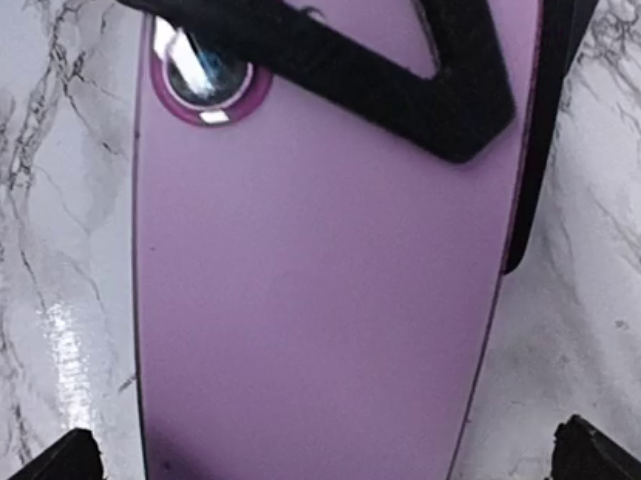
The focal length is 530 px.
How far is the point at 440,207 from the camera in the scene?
93 mm

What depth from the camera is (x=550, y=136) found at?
7.07 inches

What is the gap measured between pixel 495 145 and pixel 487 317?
33 millimetres

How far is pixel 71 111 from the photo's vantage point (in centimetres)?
19.7

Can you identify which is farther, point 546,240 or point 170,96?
point 546,240

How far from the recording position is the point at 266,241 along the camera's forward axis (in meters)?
0.094

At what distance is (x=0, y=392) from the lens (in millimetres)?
152

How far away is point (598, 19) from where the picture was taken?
231mm

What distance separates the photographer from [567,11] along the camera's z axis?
0.189 m

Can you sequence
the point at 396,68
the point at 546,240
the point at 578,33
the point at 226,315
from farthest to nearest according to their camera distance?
the point at 578,33, the point at 546,240, the point at 226,315, the point at 396,68

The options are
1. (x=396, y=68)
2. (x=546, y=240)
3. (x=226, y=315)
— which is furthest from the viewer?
(x=546, y=240)

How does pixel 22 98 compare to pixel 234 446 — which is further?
pixel 22 98

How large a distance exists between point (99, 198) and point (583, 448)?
169 mm

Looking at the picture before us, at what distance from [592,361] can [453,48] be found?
0.435 ft

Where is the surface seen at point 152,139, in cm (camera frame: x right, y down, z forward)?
(-2.9, -1.7, 8.8)

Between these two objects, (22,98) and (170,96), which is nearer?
(170,96)

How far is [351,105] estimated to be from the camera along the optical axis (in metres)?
0.079

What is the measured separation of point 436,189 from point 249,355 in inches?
1.85

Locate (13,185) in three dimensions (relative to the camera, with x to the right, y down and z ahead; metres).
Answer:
(-0.119, -0.019, 0.183)

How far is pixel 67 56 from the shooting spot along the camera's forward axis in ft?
0.688

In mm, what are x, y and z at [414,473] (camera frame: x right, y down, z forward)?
(21, 52, 109)

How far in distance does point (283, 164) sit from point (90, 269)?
0.365 ft

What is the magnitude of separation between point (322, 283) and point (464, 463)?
0.092m
